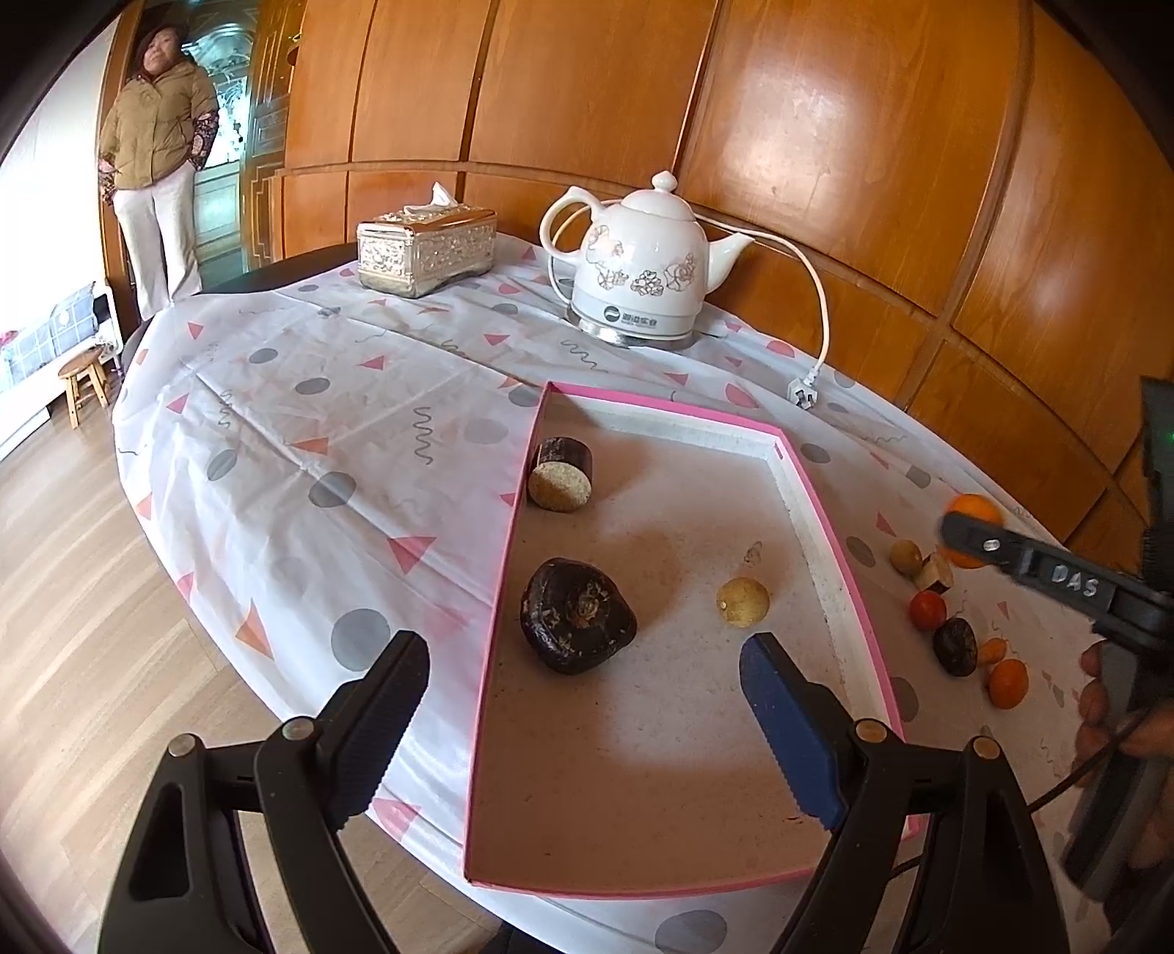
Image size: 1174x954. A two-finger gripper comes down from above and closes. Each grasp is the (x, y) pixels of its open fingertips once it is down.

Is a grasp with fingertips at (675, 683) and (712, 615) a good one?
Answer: No

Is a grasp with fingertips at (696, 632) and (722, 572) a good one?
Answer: No

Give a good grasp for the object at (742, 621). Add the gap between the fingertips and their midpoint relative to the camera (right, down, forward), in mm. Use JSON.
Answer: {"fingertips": [[697, 586], [770, 642]], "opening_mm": 49, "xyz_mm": [77, 53, 215]}

